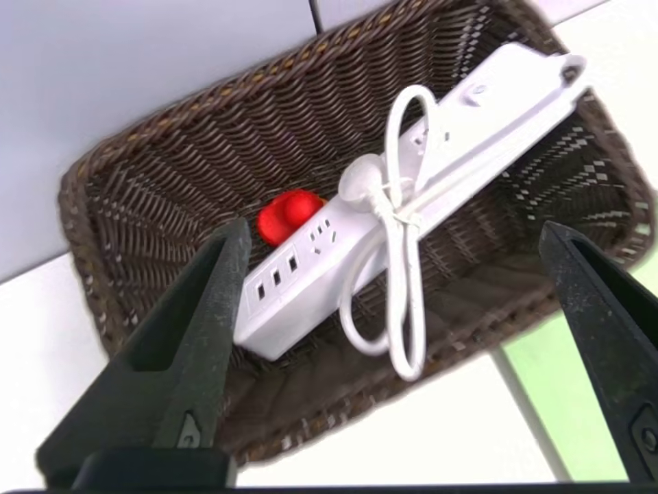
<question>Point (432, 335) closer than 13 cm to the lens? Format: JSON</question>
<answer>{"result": false}</answer>
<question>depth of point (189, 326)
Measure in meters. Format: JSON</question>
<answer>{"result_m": 0.088}</answer>
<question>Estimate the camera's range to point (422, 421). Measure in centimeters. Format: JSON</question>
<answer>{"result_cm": 30.9}</answer>
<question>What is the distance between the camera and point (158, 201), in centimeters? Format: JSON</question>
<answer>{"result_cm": 30.9}</answer>
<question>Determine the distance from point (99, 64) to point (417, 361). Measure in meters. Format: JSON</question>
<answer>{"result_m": 0.218}</answer>
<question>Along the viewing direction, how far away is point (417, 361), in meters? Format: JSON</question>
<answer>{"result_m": 0.213}</answer>
